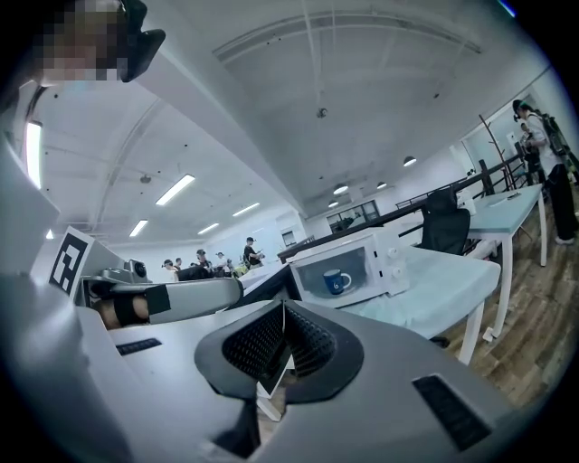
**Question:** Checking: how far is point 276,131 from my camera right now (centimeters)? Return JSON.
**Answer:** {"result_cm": 249.1}

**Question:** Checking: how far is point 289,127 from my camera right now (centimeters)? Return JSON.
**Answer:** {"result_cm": 249.0}

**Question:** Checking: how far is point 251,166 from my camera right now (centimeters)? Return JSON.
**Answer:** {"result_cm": 166.2}

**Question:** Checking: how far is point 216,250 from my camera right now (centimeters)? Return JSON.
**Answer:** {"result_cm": 539.1}

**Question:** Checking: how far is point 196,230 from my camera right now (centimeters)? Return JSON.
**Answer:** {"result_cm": 533.2}

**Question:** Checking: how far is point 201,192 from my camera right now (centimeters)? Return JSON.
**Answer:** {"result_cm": 368.8}

